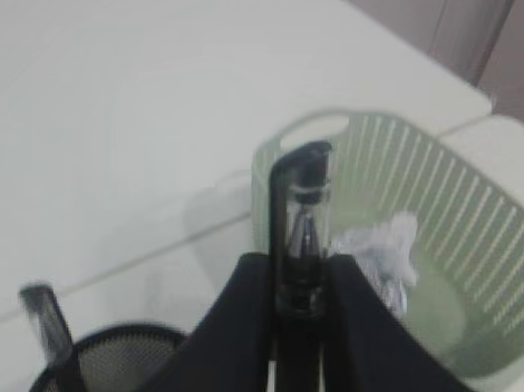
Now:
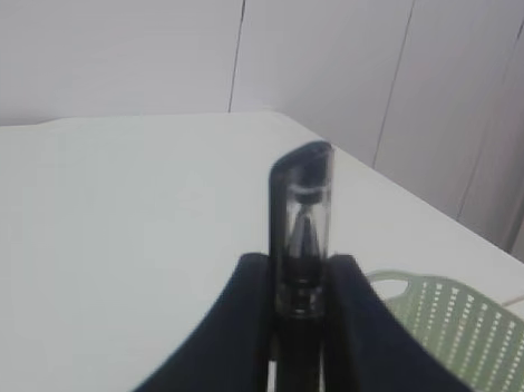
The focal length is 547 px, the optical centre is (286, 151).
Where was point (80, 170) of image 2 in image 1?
[25, 8]
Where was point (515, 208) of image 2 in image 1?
[488, 28]
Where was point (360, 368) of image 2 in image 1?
on the gripper
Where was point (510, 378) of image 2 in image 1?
[436, 201]
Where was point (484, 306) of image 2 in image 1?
[419, 139]
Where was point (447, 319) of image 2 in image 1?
[385, 151]
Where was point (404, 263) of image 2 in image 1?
[358, 96]
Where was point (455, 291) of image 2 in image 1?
[393, 126]
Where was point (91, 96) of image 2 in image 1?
out of view
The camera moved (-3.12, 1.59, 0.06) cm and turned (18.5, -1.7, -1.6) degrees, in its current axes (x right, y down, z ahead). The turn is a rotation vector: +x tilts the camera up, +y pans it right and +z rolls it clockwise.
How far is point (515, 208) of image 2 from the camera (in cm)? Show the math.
Same point in image 1: (488, 28)
Lens distortion: small
Corrected for the turn = (488, 28) rotated by (-18.5, 1.7, 1.6) degrees = (504, 212)
Shift in x = 504 - 515 = -11 px
Pixels from centre = 504 - 286 = 218 px
Depth = (focal length * move right - pixels from centre * move ahead) / shift = (547 * (-3.12) - 218 * 0.06) / (-11) = (-1706.64 - 13.08) / (-11) = -1719.72 / (-11) = 156.3 cm
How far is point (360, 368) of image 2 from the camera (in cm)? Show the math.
Same point in image 1: it moves with the camera, so can't triangulate
Estimated depth ≈ 7.7 cm
